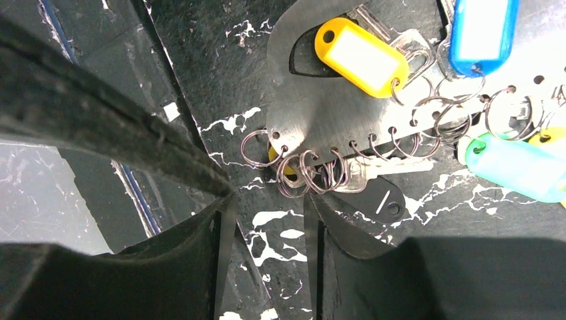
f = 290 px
Q1. Would nudging the blue key at x=484, y=17 leftward in the camera's view give it more room from the yellow tag at x=368, y=63?
A1. no

Q2. From the camera's viewpoint, on which side of the yellow tag at x=368, y=63 is the blue key at x=484, y=17 located: left or right?
A2. right

Q3. If the robot must leave behind whichever item appears nearer the top of the photo, which of the blue key at x=484, y=17 or the yellow key at x=552, y=145 does it take?
A3. the yellow key

Q4. If the wrist turned the camera toward the yellow key at x=552, y=145, would it be turning right or left?
A4. right

Q5. Of the left or right border of the picture, which does the yellow key at x=552, y=145 sit nearer to?
A5. right

